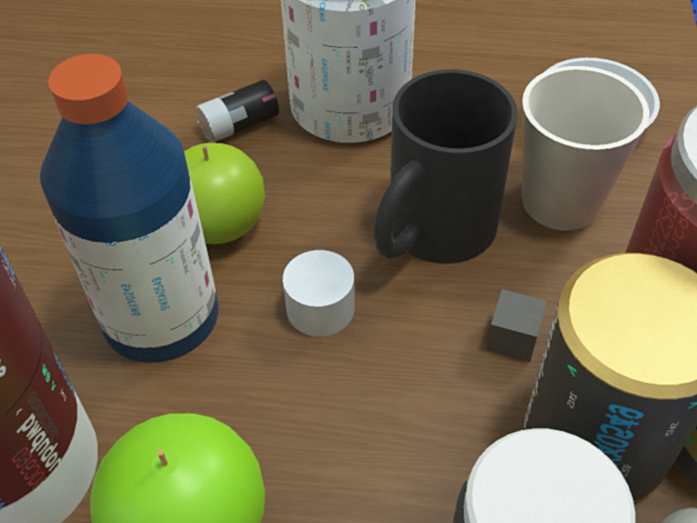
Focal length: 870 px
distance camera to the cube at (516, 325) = 18 inches
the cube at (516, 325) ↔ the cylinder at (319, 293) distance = 4 inches
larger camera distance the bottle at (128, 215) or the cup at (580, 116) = The cup
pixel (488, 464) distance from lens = 13 inches
